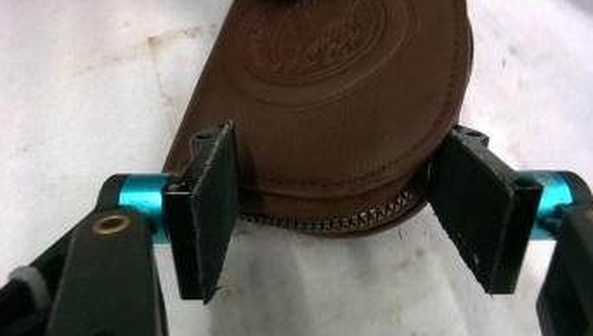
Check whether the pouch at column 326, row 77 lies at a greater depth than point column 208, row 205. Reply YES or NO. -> YES
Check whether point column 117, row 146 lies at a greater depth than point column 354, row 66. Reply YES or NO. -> YES
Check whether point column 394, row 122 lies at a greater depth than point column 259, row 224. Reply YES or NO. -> NO
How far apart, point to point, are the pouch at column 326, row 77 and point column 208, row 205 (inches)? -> approx. 2.0 inches
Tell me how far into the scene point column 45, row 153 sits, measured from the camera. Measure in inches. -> approx. 5.3 inches
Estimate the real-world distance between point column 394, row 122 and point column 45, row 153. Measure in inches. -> approx. 4.7 inches
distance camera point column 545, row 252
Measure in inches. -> approx. 4.7 inches
